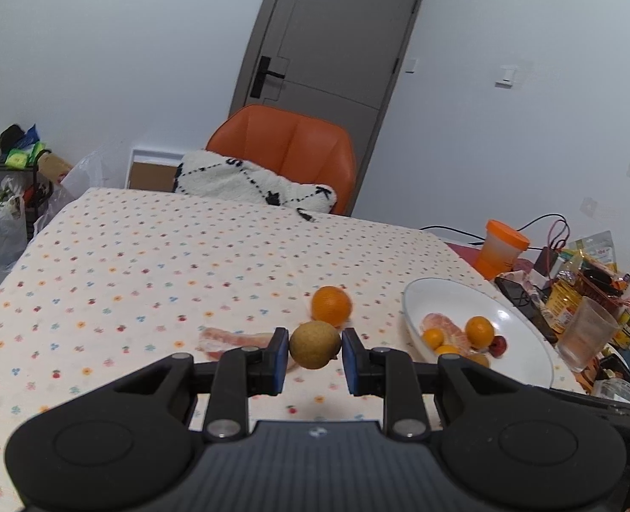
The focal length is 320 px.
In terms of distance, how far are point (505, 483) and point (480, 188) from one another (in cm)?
127.2

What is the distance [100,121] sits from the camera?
1.27 meters

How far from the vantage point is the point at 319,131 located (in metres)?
0.97

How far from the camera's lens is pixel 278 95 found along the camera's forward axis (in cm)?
153.3

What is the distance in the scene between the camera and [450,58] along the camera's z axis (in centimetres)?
124.0

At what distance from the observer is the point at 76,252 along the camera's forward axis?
0.918 ft

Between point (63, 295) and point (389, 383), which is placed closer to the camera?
point (389, 383)

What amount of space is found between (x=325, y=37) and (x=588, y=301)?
169.2cm

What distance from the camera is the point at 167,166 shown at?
1428 millimetres

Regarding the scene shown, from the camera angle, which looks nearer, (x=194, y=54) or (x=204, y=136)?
(x=194, y=54)

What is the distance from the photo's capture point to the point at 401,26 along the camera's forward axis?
58.35 inches

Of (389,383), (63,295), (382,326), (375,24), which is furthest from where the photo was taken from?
(375,24)

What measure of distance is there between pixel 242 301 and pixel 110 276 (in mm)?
139

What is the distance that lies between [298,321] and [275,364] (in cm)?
19.8

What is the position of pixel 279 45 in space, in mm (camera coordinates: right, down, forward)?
(-186, -1099, 1387)

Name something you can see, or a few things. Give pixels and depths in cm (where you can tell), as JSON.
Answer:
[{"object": "white plate", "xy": [528, 350], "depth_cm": 31.5}, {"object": "dotted tablecloth", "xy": [149, 274], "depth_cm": 29.5}, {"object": "peeled citrus segment", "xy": [234, 341]}, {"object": "brown round fruit", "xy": [315, 344], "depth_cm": 13.8}]

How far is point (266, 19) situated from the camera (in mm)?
1285

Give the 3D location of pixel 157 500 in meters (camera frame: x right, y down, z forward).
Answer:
(-0.026, 0.040, 0.036)
